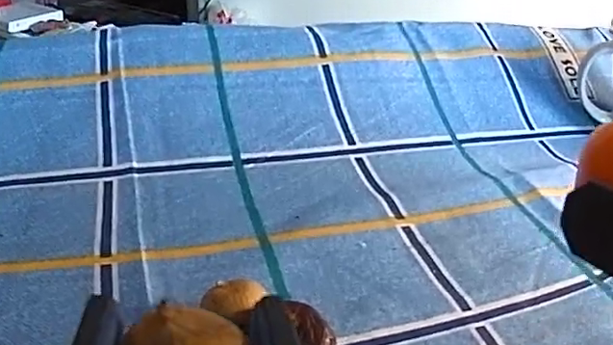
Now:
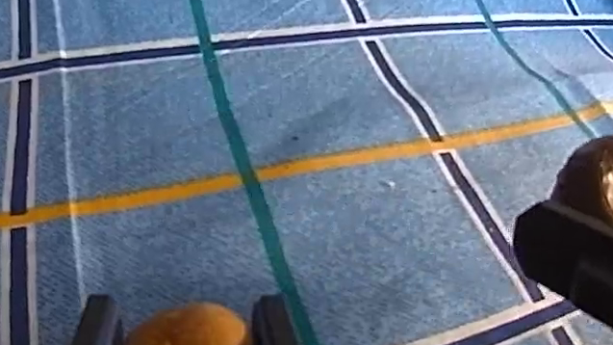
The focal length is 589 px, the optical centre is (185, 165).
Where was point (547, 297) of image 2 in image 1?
[474, 308]
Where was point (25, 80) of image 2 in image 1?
[108, 181]
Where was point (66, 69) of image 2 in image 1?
[137, 175]
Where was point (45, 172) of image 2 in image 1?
[124, 235]
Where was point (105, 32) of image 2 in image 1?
[165, 150]
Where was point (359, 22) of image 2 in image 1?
[350, 144]
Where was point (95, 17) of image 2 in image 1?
[158, 140]
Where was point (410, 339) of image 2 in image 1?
[368, 330]
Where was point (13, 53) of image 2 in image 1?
[99, 162]
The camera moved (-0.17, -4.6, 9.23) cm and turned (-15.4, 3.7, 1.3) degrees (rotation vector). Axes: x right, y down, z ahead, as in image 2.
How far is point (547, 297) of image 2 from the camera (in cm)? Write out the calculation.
Match in image 1: (474, 308)
Lens distortion: too large to triangulate
Estimated depth ~ 15.8 cm
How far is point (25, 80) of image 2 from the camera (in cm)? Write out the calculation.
Match in image 1: (108, 181)
Lens distortion: small
With the camera's turn undone = (108, 181) rotated by (15.4, -3.7, -1.3) degrees = (64, 21)
Disparity in y = 21 - 80 = -59 px
Pixels from centre = 21 - 165 = -144 px
Depth = (focal length * move down - pixels from centre * move ahead) / disparity = (589 * (-4.6) - (-144) * 9.23) / (-59) = (-2709.4 - (-1329.12)) / (-59) = -1380.28 / (-59) = 23.4 cm
